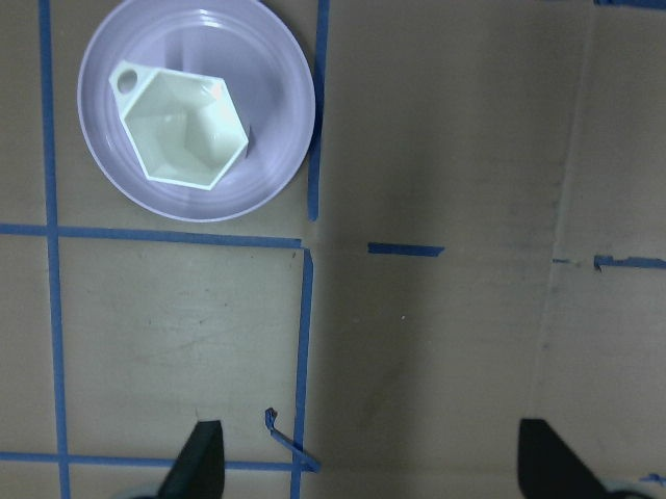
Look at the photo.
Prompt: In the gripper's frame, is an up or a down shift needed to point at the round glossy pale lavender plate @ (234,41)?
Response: up

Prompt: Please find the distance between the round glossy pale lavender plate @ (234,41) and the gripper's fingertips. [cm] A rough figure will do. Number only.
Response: 36

